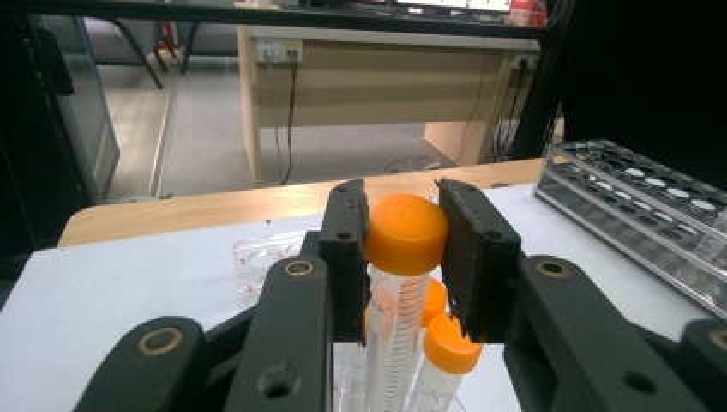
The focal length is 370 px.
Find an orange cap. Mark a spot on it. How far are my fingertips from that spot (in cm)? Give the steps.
Where the fingertips would meet: pixel (396, 212), depth ≈ 11.2 cm
Orange cap: pixel (407, 236), depth ≈ 9.4 cm
Forward = object depth - fingertip depth = 9.4 - 11.2 = -1.8 cm
Right of the fingertips ≈ 0.1 cm
Down from the fingertips ≈ 0.6 cm
Straight-line distance = sqrt(forward^2 + right^2 + down^2) = sqrt((-1.8)^2 + 0.1^2 + 0.6^2) = 1.9 cm
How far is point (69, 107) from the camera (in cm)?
115.7
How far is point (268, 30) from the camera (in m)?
1.344
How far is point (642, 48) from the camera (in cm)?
109.9
